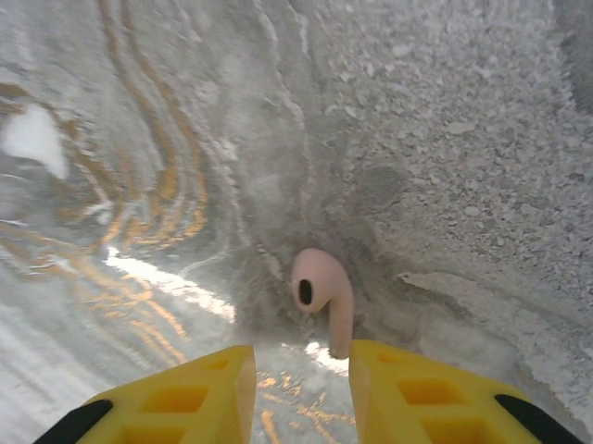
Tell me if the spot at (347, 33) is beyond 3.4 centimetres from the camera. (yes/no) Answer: yes
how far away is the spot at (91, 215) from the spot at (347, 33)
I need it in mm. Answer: about 86 millimetres
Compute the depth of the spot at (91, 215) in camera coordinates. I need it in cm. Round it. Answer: about 11 centimetres
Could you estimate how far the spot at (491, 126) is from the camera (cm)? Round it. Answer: about 8 centimetres
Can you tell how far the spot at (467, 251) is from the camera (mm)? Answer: about 92 millimetres
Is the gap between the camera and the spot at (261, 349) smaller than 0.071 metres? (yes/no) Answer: no
